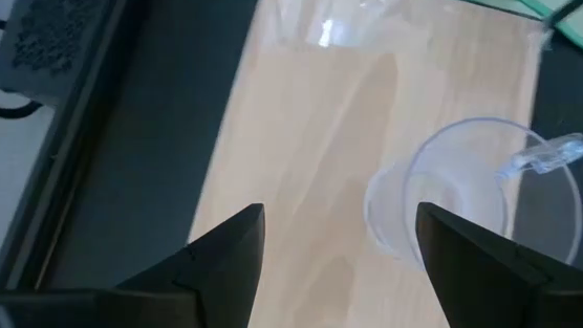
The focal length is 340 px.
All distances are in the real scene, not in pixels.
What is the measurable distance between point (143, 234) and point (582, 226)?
324mm

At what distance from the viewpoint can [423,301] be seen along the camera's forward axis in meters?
0.208

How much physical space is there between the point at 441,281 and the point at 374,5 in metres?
0.201

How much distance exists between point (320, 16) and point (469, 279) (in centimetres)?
20.1

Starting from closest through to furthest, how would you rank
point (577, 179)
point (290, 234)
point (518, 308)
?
1. point (518, 308)
2. point (290, 234)
3. point (577, 179)

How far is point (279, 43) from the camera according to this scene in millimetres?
227

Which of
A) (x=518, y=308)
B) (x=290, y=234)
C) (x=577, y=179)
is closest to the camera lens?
(x=518, y=308)

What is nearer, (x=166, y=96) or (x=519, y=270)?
(x=519, y=270)

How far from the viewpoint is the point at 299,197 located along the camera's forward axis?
0.215 metres

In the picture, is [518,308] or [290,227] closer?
[518,308]

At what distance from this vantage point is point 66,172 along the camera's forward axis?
25.0cm

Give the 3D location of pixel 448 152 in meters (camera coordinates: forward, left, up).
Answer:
(0.220, -0.104, 0.008)

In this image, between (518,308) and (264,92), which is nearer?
(518,308)

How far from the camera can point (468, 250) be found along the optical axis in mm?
75

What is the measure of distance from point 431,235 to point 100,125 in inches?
9.84

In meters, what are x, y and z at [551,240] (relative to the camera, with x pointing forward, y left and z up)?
(0.239, -0.193, -0.057)

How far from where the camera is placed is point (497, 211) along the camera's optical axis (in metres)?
0.215

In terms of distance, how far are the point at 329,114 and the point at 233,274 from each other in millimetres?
161

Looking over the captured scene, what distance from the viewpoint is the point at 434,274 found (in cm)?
9.1

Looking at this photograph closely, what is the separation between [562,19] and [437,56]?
9.7cm

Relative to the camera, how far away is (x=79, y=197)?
253 mm

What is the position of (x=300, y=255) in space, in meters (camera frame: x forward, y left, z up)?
(0.209, -0.006, -0.056)

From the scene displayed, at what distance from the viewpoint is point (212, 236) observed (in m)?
0.081
